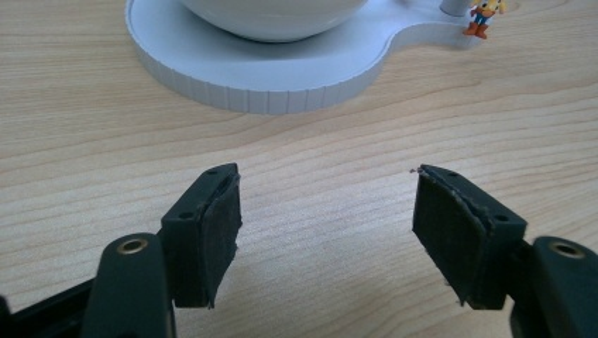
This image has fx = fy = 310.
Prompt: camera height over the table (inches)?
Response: The camera is at 4.6 in.

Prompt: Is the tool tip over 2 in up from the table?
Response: No

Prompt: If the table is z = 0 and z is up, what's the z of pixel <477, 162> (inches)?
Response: It's 0.0 in up.

